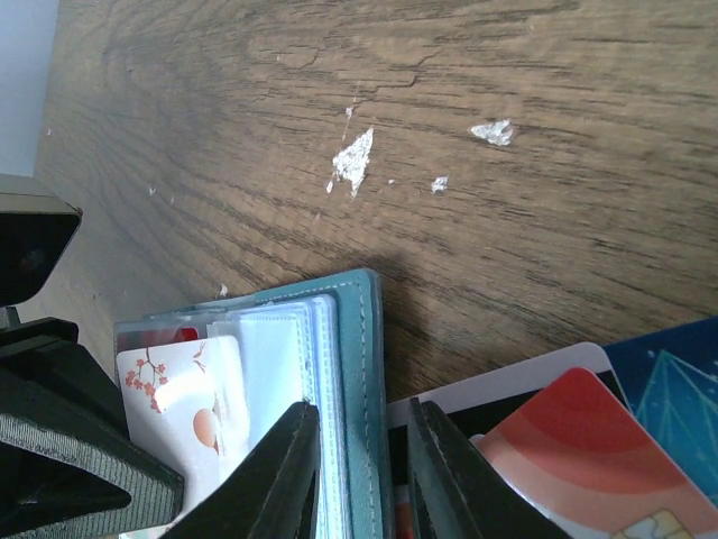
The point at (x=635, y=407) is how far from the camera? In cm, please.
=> That's 7.1 centimeters.
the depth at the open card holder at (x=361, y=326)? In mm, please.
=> I'd say 103 millimeters.
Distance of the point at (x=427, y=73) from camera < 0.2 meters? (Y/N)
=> Y.
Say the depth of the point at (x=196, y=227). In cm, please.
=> Roughly 18.9 centimeters.
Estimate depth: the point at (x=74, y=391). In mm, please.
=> Roughly 160 millimeters from the viewpoint.
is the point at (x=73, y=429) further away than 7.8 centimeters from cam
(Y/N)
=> Y.
